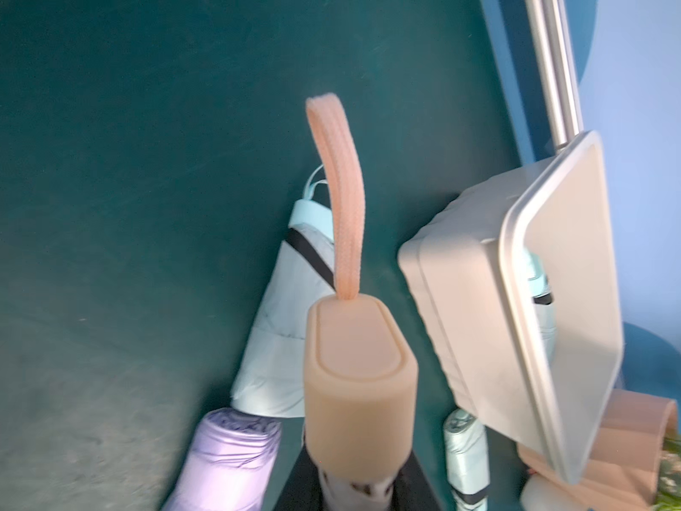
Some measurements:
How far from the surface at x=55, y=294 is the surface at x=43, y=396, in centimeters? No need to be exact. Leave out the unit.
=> 5
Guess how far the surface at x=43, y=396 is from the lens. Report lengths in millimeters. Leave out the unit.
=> 171
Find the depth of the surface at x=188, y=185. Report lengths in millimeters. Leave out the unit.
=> 210
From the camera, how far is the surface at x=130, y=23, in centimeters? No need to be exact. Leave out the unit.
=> 19
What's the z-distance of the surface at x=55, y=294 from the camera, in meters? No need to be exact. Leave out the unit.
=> 0.17
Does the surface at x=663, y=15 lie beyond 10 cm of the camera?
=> yep
